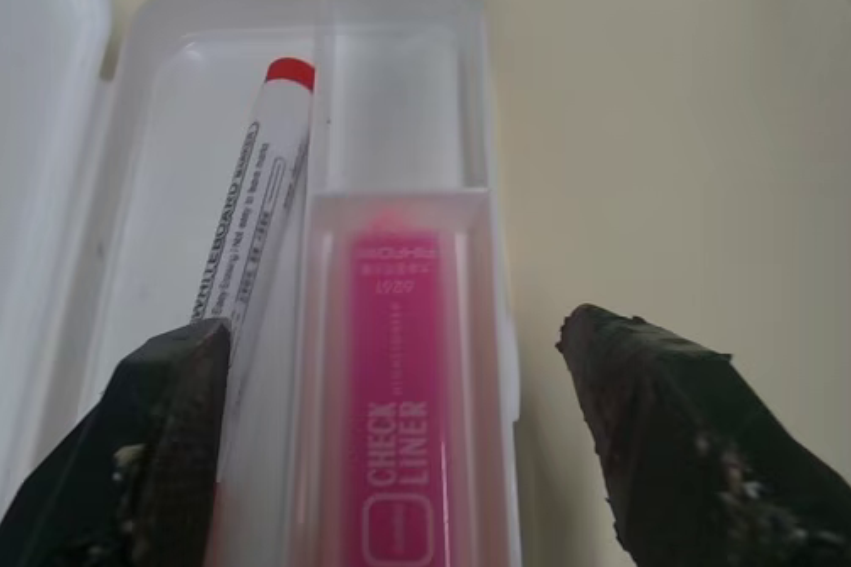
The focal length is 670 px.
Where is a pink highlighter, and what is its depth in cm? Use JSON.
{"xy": [395, 557], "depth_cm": 10.9}
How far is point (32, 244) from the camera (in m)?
0.138
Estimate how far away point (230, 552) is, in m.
0.121
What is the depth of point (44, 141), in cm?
14.6
